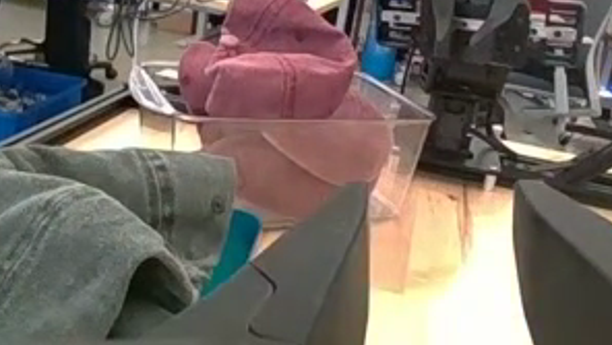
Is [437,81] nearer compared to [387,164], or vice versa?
[387,164]

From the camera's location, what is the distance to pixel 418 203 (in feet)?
2.140

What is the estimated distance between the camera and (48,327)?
0.270 meters

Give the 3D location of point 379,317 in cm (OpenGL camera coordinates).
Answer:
(5.2, -9.7, -46.6)

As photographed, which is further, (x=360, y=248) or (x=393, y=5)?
(x=393, y=5)

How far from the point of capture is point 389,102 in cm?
61.2

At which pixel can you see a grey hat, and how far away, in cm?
(48, 246), 28.2 cm

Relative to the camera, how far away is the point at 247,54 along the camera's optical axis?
20.50 inches

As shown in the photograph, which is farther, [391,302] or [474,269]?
[474,269]

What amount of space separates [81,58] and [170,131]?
2.655 meters

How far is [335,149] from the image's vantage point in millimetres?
550

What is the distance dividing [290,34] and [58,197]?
0.324 meters

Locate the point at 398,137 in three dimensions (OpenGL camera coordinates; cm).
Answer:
(8.1, 3.1, -57.3)

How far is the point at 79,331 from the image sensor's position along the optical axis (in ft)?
0.869

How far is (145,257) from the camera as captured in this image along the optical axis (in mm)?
269

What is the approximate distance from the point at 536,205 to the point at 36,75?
297.6cm

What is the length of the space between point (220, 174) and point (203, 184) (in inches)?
0.59

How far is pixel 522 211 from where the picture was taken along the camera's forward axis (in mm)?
95
